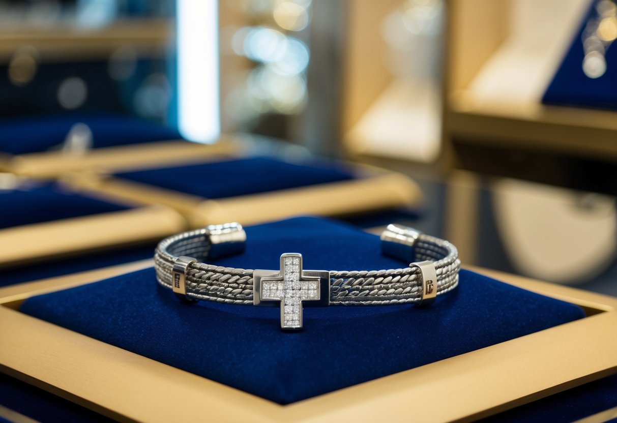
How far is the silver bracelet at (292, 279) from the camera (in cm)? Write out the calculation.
Opposite edges: (155, 275), (458, 279)
Actual size: about 6.6 cm
Size in the image = sqrt((458 - 155)^2 + (279 - 275)^2) = 303 px
Focal length: about 1370 px
Distance = focal length * actual size / size in the image = 1370 * 6.6 / 303 = 29.8 cm
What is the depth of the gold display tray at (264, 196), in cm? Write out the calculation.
Opposite edges: (64, 176), (421, 196)
Actual size: about 13.2 cm
Size in the image = sqrt((421 - 64)^2 + (196 - 176)^2) = 358 px
Distance = focal length * actual size / size in the image = 1370 * 13.2 / 358 = 50.5 cm
